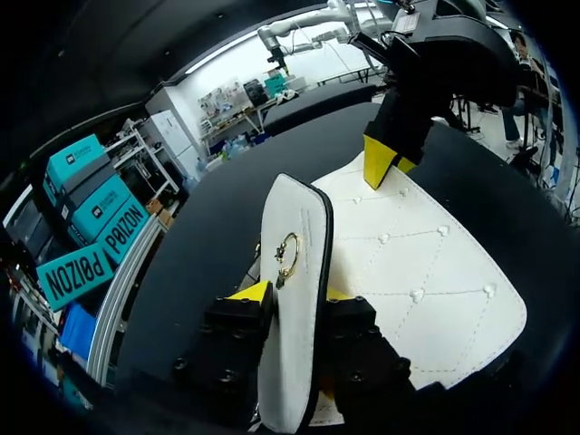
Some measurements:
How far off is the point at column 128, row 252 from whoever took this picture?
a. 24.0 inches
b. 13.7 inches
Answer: a
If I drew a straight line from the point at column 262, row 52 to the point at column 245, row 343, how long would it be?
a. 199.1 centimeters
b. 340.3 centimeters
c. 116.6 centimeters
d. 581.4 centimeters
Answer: d
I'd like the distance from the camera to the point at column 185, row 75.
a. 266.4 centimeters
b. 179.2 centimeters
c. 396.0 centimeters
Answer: c
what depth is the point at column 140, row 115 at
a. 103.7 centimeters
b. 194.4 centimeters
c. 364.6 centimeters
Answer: c
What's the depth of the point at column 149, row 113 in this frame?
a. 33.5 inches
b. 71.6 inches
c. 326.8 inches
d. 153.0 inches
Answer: d
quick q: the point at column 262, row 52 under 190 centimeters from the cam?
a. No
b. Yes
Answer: a
